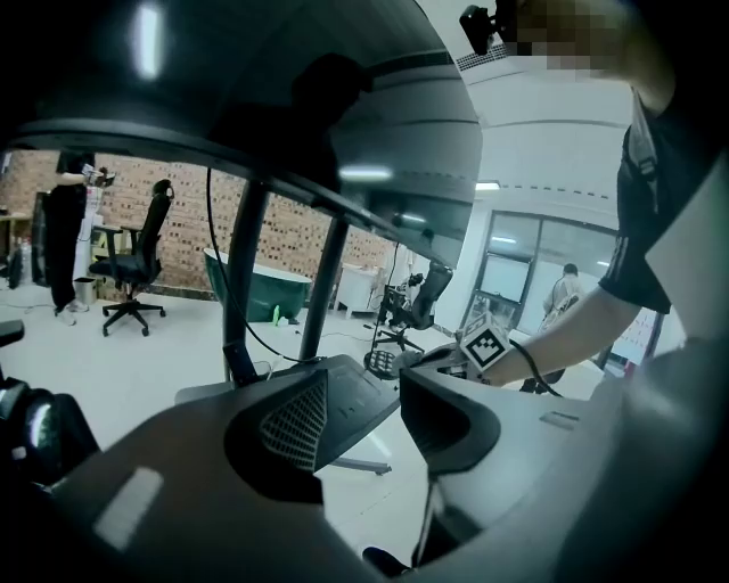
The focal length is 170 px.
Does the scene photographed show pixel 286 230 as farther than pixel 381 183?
Yes

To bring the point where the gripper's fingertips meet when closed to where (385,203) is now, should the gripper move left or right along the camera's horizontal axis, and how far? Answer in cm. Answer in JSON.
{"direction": "right", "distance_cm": 2.9}

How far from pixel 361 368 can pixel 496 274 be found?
354.8 centimetres

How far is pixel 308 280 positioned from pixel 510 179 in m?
3.635

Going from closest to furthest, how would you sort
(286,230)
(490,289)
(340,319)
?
1. (286,230)
2. (340,319)
3. (490,289)

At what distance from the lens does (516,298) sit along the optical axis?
8.519 feet

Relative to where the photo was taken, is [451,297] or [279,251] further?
[451,297]

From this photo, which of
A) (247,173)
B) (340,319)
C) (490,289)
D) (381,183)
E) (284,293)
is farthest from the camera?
(490,289)

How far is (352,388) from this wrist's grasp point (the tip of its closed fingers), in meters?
0.366

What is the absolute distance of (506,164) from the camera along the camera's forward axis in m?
1.806

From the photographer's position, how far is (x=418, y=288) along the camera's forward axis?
6.167 ft

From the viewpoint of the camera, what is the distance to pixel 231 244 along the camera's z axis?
257mm

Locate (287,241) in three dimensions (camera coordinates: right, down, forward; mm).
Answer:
(-1080, -652, 2250)

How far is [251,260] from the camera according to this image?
28.1cm

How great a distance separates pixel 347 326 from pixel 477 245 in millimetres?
2838

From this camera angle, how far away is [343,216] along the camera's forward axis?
0.266m

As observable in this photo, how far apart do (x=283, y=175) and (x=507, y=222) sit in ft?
13.219

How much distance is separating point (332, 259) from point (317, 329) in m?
0.194

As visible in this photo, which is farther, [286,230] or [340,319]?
[340,319]

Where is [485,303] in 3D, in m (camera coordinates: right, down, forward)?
(2.425, 0.302, 3.037)

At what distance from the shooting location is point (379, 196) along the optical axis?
270 mm

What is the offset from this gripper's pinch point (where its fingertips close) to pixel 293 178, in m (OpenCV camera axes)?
(-0.089, -0.179, 0.058)

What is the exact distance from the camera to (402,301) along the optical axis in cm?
188.9

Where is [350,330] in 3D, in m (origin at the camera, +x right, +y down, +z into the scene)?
(-0.196, 0.571, 2.269)

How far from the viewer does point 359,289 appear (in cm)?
266.0

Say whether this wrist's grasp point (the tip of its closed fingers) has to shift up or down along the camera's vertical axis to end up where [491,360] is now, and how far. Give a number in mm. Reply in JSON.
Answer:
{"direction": "down", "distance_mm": 68}

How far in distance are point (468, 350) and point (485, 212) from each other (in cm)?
372.7
